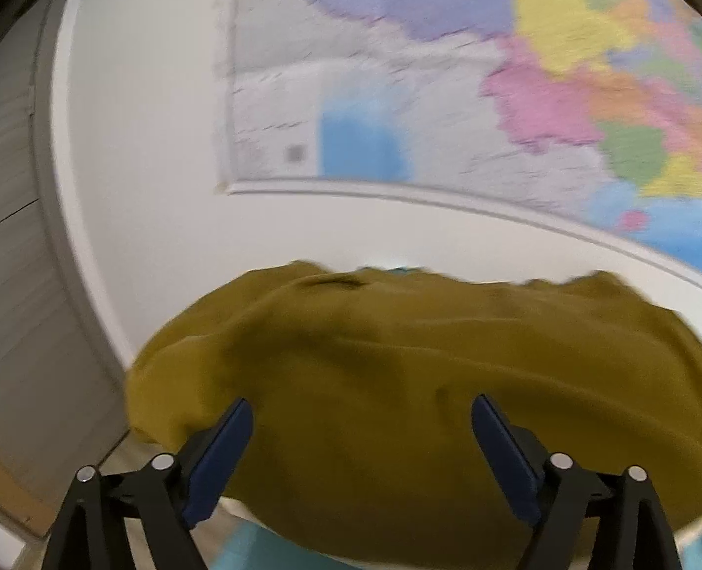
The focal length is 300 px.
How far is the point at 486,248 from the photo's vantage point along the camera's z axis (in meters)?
0.30

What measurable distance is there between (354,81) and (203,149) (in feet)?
0.78

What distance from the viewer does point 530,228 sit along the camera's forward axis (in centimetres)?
26.9

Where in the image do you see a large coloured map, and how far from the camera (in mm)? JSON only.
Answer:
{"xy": [508, 86], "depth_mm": 213}

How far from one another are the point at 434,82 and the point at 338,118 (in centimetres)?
10.9

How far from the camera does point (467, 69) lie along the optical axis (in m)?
0.22

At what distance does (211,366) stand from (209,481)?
83mm

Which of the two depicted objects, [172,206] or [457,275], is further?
[172,206]

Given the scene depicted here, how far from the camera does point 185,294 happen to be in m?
0.53

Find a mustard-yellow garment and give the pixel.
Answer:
(409,387)

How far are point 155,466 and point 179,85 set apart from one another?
49.3 centimetres

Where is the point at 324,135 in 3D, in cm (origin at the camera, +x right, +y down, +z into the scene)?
(-3.0, -16.6, 30.7)

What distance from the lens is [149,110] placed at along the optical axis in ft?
1.21

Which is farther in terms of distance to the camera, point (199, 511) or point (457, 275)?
point (457, 275)

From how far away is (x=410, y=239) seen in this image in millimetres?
329

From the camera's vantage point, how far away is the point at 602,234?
23.4 cm

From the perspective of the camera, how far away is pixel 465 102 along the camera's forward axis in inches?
9.39

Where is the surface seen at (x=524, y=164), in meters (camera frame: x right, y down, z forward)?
(0.167, -0.122, 0.243)

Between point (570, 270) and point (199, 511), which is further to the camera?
point (570, 270)
